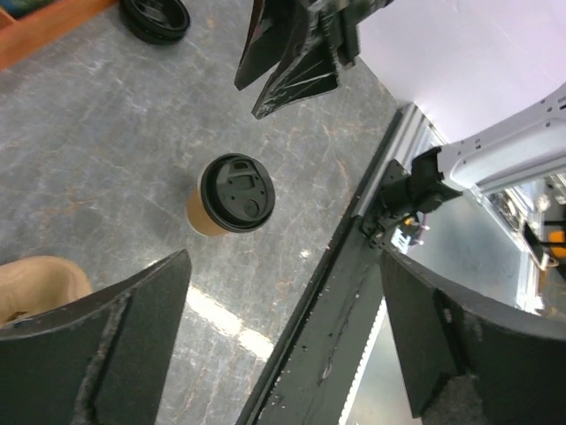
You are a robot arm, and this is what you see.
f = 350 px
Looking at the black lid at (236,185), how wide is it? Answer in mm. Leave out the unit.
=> 81
